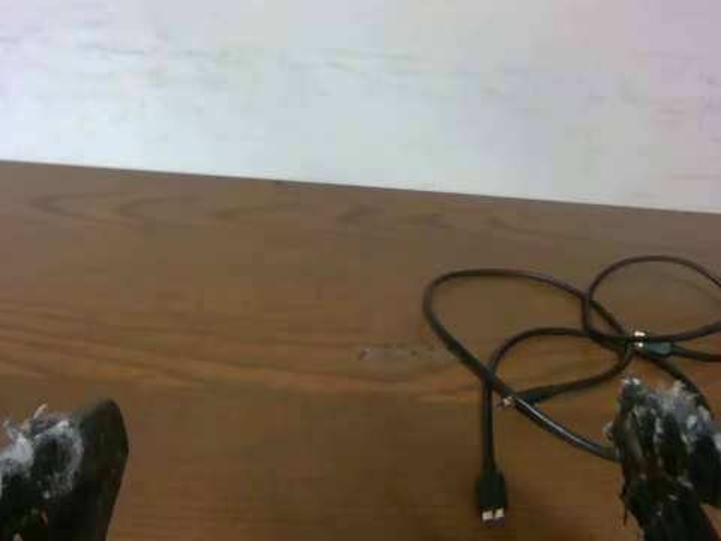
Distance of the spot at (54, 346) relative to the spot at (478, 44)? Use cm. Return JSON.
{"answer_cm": 49.4}
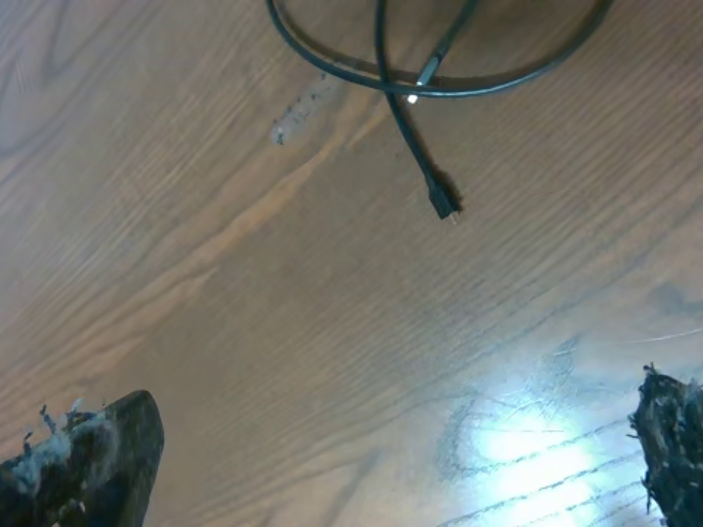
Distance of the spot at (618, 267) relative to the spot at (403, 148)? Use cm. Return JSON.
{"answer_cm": 15.0}
